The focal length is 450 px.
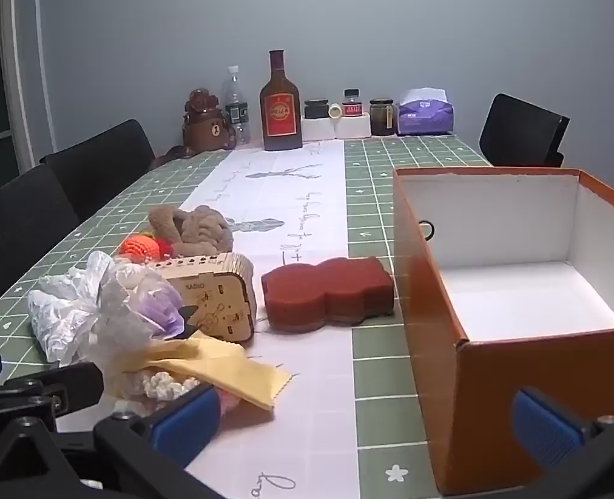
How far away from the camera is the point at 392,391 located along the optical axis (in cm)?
32.2

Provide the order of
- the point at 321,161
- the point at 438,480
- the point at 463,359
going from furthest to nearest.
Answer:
1. the point at 321,161
2. the point at 438,480
3. the point at 463,359

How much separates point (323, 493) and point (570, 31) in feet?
4.51

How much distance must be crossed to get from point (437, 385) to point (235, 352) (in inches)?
6.60

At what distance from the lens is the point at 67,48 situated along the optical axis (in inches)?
46.54

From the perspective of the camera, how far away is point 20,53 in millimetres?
1176

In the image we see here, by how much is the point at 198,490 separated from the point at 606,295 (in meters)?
0.45

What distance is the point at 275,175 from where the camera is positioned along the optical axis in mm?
895

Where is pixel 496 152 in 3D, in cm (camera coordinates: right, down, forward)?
(42.6, -22.8, 95.9)

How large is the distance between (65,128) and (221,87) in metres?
0.55

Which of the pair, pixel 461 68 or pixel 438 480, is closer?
pixel 438 480

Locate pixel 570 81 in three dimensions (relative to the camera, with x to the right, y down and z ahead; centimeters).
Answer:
(76.7, -52.3, 113.0)

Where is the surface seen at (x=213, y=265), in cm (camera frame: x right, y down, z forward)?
(-7.9, 1.3, 37.9)

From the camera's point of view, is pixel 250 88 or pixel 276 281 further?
pixel 250 88

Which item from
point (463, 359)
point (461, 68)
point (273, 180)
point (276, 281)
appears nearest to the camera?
point (463, 359)

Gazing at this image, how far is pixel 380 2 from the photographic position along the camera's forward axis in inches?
43.27

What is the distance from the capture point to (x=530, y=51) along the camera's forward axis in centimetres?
111.1

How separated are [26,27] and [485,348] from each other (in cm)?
158.9

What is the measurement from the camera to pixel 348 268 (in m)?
0.44

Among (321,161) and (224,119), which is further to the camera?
(224,119)

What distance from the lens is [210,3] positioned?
3.689 ft

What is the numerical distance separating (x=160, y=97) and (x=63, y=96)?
35.4 cm

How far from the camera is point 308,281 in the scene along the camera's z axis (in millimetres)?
424
